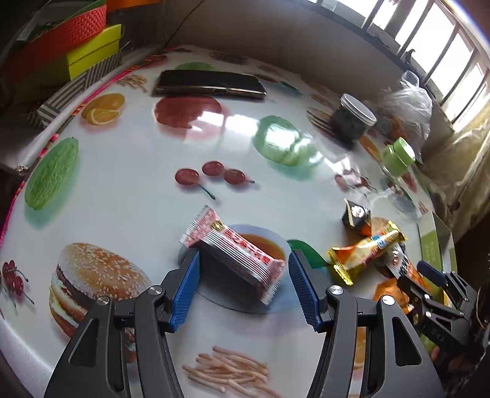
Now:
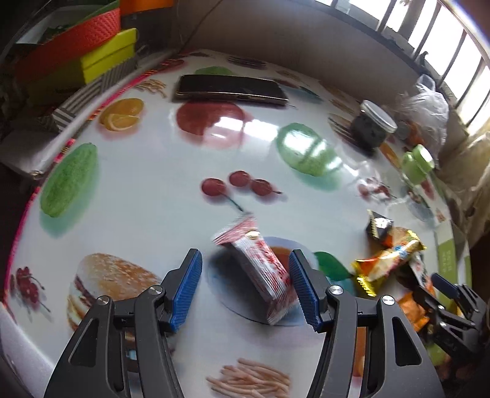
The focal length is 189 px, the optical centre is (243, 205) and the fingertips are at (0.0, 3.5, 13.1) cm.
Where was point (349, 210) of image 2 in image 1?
[326, 200]
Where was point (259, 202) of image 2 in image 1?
[232, 190]
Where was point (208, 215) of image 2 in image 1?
[181, 204]
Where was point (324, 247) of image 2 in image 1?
[298, 235]
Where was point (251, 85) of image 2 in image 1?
[231, 79]
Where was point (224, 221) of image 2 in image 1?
[196, 210]
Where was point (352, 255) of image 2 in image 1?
[328, 244]
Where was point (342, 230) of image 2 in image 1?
[318, 219]
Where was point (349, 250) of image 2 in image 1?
[325, 239]
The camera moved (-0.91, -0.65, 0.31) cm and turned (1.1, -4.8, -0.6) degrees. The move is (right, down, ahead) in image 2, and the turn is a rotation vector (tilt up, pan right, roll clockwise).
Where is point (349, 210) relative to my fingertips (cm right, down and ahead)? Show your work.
In image 1: (326, 200)
Lens distortion: too large to triangulate
Depth by eye ≈ 17.4 cm
Right of the camera ≈ 11.0 cm
Down from the camera ≈ 0.5 cm
Offset = (right, down, depth) - fingertips = (11.0, 0.5, 17.4) - (0.0, 3.5, 13.1) = (11.0, -3.0, 4.3) cm
Would closing now pinch that exact spot? no
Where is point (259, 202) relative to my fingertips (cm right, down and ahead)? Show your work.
In image 1: (232, 190)
Lens distortion: small
With the camera's turn undone = (232, 190) rotated by (-1.1, 4.8, 0.6) degrees = (248, 194)
Disparity in x = 248 - 259 = -11 px
Pixels from centre = 248 - 243 = 5 px
Depth = (focal length * move right - pixels from centre * move ahead) / disparity = (189 * (-0.91) - 5 * 0.31) / (-11) = (-171.99 - 1.55) / (-11) = -173.54 / (-11) = 15.8 cm
Right of the camera = (x - centre x) * depth / focal length = (259 - 243) * 15.8 / 189 = 1.3 cm
Down from the camera = (y - centre y) * depth / focal length = (202 - 205) * 15.8 / 189 = -0.3 cm
Offset = (right, down, depth) - fingertips = (1.3, -0.3, 15.8) - (0.0, 3.5, 13.1) = (1.3, -3.8, 2.7) cm
Would closing now pinch that exact spot? no
